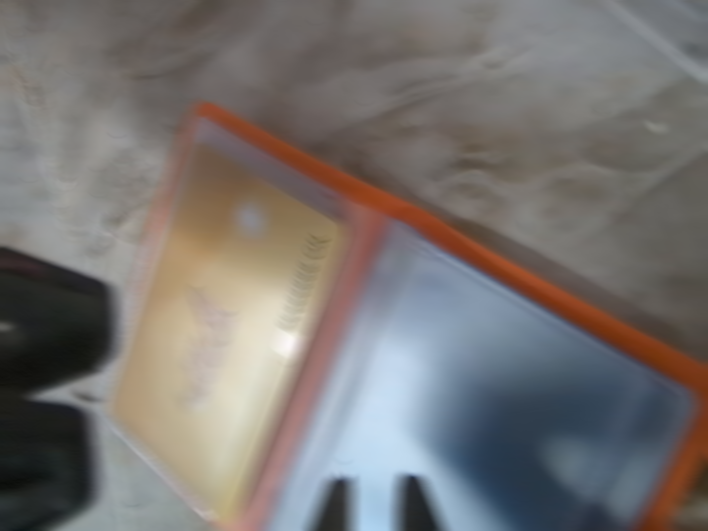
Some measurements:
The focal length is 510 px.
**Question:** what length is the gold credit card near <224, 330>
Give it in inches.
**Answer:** 3.4 inches

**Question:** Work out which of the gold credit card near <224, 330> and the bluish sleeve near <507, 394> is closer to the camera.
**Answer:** the bluish sleeve

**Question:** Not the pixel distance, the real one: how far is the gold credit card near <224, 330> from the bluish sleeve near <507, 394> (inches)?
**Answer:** 3.0 inches

